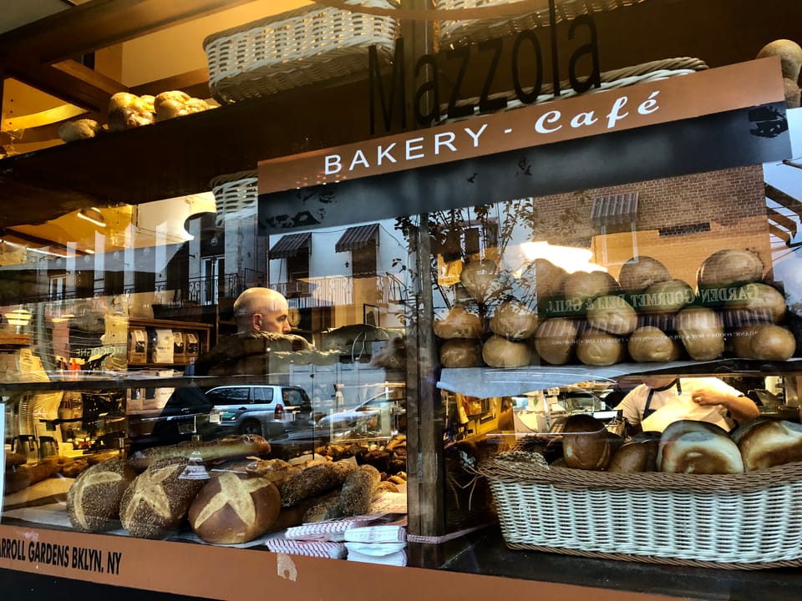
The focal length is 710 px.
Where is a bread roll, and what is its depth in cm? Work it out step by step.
Pixel: (234, 507)
Edge pixels: (190, 520), (280, 495)
Apparent size = √((280 − 190)² + (520 − 495)²) = 93 px
Actual size ≈ 24.7 cm
Distance = focal length × actual size / apparent size = 710 × 24.7 / 93 = 188.6 cm
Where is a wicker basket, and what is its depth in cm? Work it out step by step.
Pixel: (235, 193)
Edge pixels: (215, 219), (256, 173)
Apparent size = √((256 − 215)² + (219 − 173)²) = 62 px
Actual size ≈ 19.0 cm
Distance = focal length × actual size / apparent size = 710 × 19.0 / 62 = 217.6 cm
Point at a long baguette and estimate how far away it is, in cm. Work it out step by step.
Pixel: (203, 449)
Edge pixels: (128, 461), (268, 442)
Apparent size = √((268 − 128)² + (461 − 442)²) = 141 px
Actual size ≈ 43.4 cm
Distance = focal length × actual size / apparent size = 710 × 43.4 / 141 = 218.5 cm
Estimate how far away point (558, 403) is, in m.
1.871
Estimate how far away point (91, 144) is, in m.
2.338
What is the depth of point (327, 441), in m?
2.468
